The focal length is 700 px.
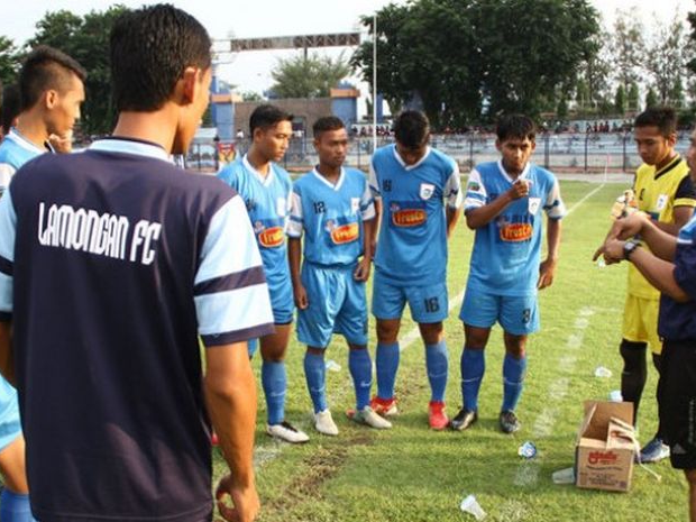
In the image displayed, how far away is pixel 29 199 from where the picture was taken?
177 cm

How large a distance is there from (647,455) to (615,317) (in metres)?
3.70

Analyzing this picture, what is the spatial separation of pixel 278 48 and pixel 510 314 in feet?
220

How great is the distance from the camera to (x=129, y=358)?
1.76m

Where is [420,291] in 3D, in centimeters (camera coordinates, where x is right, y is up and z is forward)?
(53, -22, 508)

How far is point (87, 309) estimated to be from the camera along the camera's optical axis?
1736 millimetres

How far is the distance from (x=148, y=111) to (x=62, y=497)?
102cm

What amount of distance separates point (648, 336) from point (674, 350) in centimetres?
129

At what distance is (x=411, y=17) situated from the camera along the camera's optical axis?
174 feet

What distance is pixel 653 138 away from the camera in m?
4.40

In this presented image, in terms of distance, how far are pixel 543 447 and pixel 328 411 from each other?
1.53 metres

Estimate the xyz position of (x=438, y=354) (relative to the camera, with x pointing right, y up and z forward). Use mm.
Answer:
(670, -690, 5159)

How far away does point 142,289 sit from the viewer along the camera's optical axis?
1.71 metres

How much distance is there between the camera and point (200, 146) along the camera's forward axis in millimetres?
37691

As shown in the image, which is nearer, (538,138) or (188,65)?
(188,65)

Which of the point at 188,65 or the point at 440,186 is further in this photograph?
the point at 440,186

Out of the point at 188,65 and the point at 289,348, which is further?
the point at 289,348

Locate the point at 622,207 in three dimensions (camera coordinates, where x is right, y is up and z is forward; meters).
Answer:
(1.41, 0.28, 3.58)

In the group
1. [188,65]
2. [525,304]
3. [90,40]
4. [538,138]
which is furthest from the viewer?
[90,40]

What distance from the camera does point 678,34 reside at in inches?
2236

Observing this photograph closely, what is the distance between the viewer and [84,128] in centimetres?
5852

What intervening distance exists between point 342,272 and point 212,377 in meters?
3.31

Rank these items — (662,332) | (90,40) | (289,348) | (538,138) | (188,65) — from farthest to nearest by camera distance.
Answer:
(90,40)
(538,138)
(289,348)
(662,332)
(188,65)
